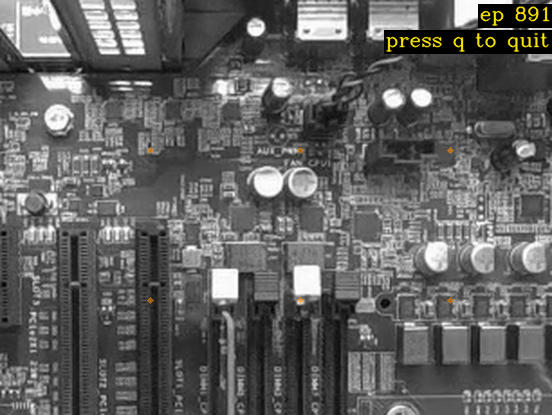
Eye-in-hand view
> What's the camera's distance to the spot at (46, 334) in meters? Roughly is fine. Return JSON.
{"value_m": 0.19}
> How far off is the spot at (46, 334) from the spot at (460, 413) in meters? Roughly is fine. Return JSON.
{"value_m": 0.12}
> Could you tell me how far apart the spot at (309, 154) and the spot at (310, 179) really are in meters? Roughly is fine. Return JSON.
{"value_m": 0.01}
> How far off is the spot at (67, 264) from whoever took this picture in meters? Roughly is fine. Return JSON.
{"value_m": 0.18}
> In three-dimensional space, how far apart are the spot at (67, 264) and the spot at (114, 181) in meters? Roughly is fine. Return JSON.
{"value_m": 0.03}
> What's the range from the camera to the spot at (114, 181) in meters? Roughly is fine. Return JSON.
{"value_m": 0.19}
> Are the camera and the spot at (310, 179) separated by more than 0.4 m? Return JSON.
{"value": false}
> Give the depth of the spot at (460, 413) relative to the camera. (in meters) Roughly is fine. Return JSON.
{"value_m": 0.20}
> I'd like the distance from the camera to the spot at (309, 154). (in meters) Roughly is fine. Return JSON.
{"value_m": 0.20}
